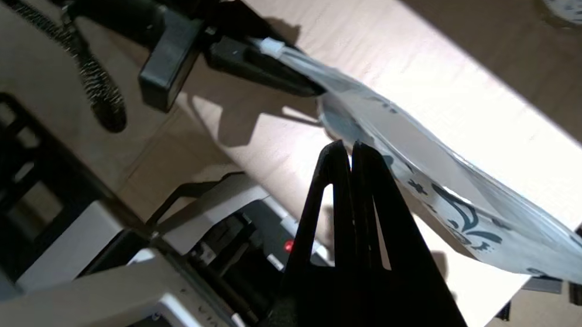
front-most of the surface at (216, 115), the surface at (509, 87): The surface at (509, 87)
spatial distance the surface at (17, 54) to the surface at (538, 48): 169.5 centimeters
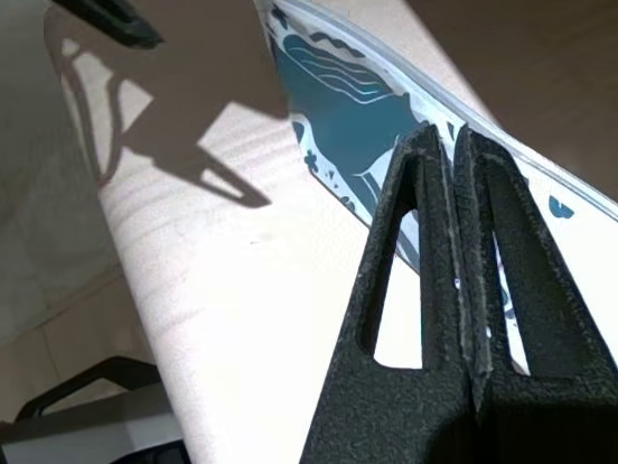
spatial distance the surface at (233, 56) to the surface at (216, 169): 8.0 centimeters
